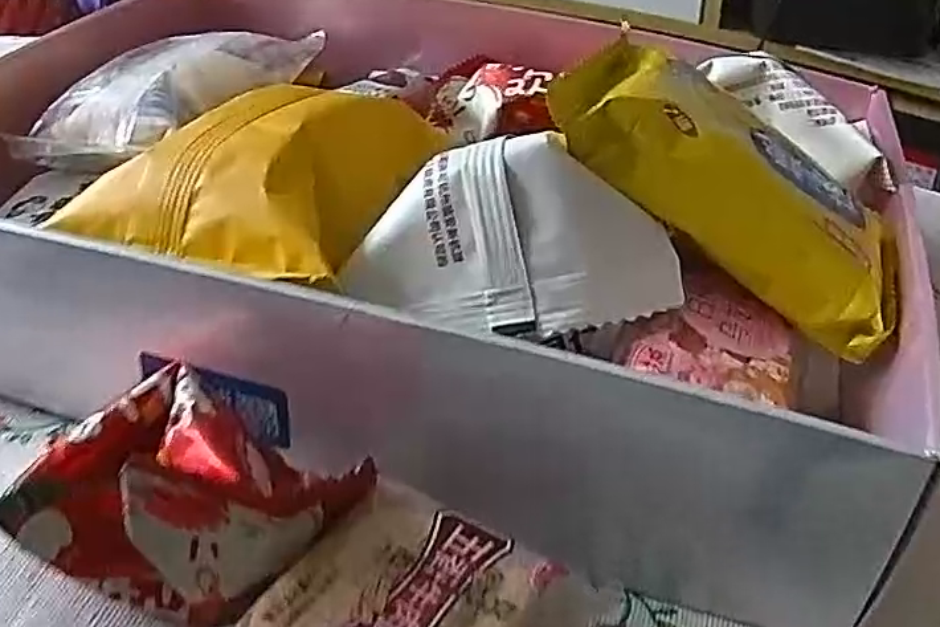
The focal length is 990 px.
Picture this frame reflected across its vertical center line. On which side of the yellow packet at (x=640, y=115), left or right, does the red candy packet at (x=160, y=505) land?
right

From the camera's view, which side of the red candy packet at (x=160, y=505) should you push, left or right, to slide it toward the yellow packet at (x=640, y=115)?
left

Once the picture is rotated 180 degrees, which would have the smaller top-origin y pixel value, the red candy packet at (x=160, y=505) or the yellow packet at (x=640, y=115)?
the red candy packet

